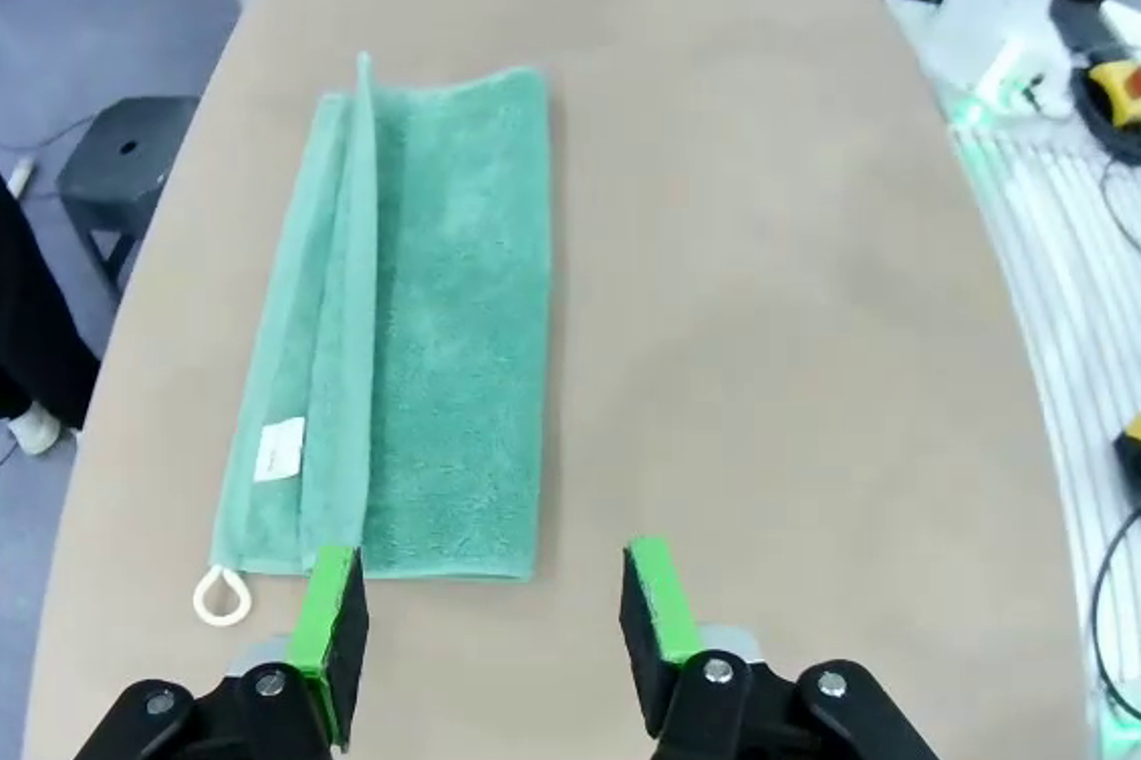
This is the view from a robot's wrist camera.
Prompt: Depth of the green towel from the viewer? Round it. Tell me briefly.
Response: Its depth is about 16 in.

Prompt: Please check if the green towel's width goes beyond 11 in. Answer yes or no.
Response: No

